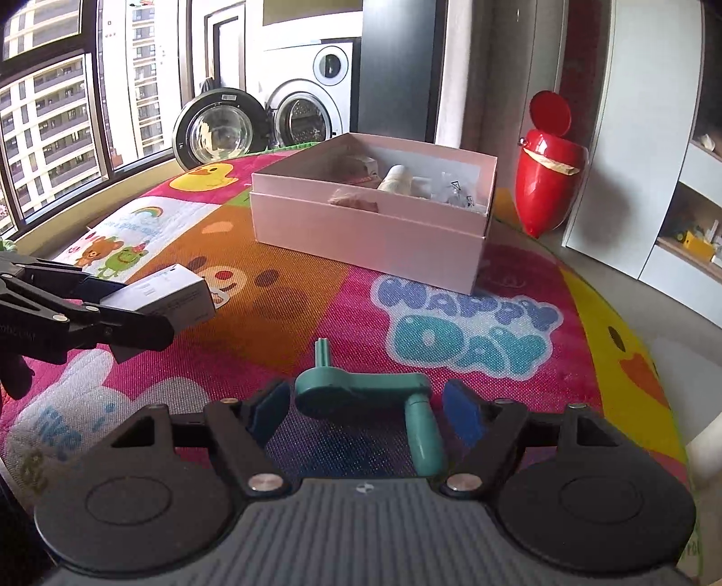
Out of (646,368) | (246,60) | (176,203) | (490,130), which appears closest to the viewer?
(646,368)

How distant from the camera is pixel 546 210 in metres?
1.055

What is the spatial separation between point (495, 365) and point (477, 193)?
255mm

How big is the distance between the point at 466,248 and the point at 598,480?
194 millimetres

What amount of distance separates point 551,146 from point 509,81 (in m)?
0.373

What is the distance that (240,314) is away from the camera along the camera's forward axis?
224mm

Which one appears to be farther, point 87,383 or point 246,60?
point 246,60

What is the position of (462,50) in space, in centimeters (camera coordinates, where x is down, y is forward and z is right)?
(-85.8, 86.6, 32.7)

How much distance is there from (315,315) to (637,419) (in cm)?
24.0

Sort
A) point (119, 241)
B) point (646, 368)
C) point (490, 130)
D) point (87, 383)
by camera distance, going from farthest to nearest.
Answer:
1. point (490, 130)
2. point (119, 241)
3. point (646, 368)
4. point (87, 383)

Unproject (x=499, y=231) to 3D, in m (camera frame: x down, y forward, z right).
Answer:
(-0.077, 0.337, 0.144)

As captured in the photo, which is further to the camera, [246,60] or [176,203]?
[246,60]

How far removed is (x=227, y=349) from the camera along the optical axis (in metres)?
0.199

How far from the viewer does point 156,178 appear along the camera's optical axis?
5.835 feet

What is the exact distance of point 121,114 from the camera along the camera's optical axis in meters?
1.490

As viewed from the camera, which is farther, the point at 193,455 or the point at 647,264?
the point at 647,264

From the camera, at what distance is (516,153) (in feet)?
3.873

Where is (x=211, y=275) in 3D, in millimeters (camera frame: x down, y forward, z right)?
(-24, 259, -129)

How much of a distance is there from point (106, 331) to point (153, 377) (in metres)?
0.062

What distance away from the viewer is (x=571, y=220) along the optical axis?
1.366 meters

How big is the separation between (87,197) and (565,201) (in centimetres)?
244.7

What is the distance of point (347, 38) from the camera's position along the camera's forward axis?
3.443ft

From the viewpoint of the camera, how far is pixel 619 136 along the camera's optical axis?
100.8 centimetres
